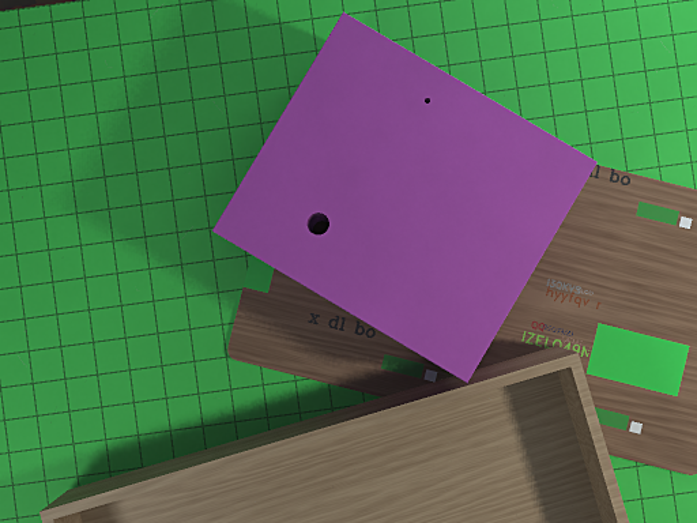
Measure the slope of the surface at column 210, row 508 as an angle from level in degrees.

0

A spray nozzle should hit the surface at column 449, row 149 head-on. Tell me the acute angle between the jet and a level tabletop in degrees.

90

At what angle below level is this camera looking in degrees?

89

